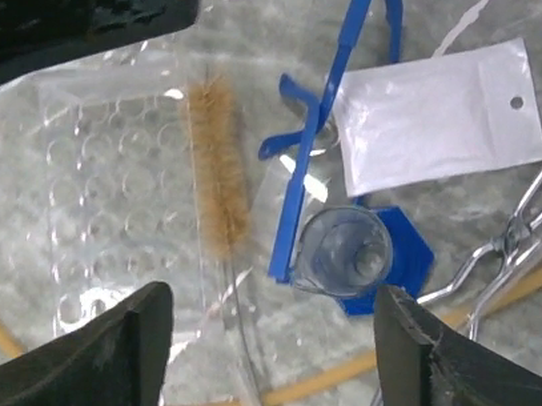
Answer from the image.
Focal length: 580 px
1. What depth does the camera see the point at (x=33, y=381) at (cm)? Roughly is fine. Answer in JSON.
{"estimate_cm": 9}
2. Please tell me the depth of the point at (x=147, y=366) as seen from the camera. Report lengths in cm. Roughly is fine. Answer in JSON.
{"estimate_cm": 13}
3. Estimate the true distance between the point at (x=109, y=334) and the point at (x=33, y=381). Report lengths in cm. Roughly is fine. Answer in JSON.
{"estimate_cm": 2}
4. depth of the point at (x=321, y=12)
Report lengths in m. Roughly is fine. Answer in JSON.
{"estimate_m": 0.30}
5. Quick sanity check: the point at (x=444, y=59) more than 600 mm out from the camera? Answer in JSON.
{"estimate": false}
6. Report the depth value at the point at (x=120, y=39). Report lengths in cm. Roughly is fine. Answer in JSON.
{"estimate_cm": 9}
